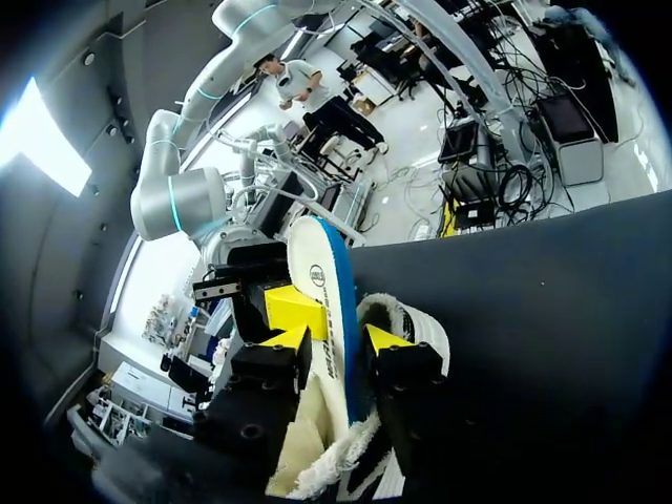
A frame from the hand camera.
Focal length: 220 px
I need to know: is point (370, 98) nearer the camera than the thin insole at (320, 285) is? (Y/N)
N.
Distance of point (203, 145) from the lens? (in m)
3.955
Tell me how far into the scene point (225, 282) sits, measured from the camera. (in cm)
16.9
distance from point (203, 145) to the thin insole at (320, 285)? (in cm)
542.0
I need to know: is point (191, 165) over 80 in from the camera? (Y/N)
Y.
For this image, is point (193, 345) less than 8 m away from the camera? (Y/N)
Y.
